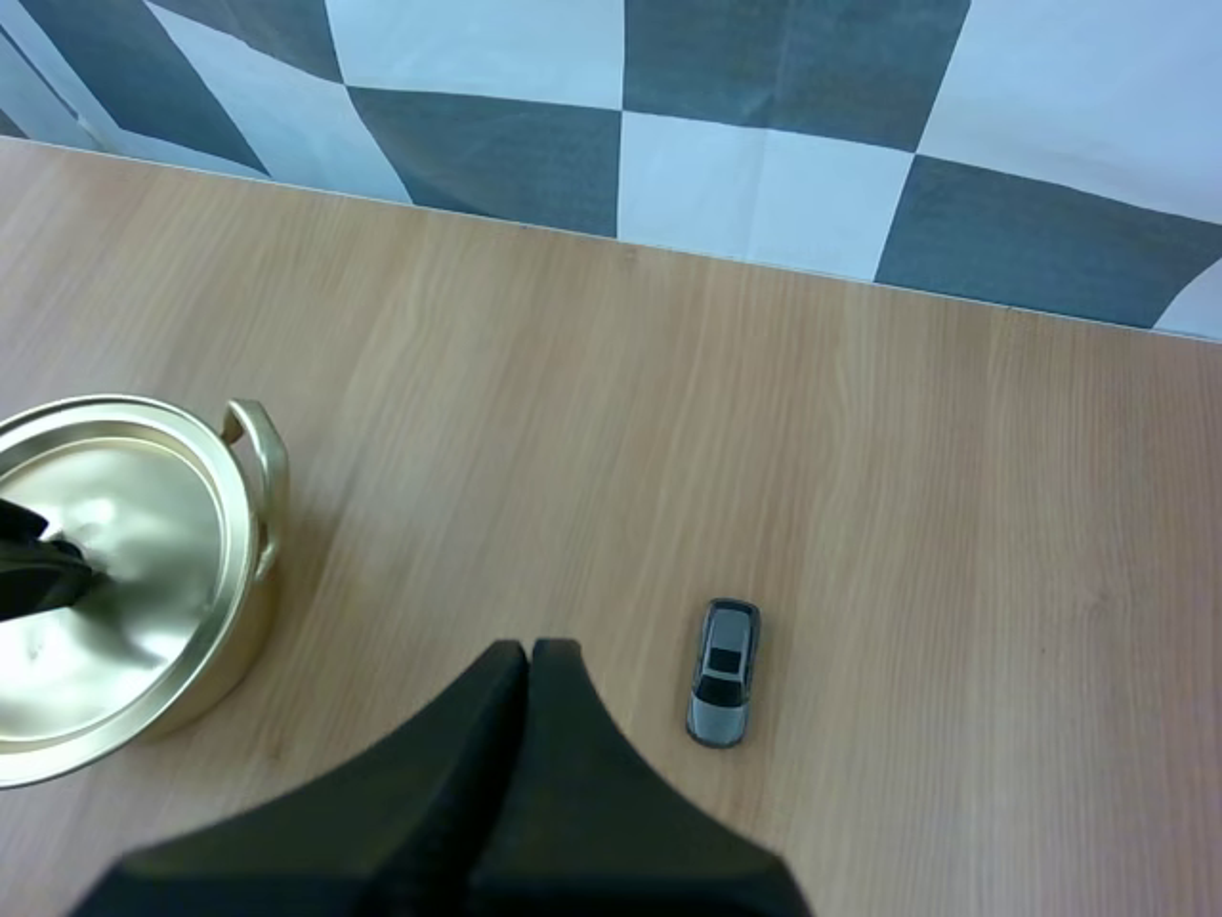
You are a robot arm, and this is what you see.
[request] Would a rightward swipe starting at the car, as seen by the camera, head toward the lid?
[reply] no
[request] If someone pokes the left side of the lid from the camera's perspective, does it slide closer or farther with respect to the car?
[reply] closer
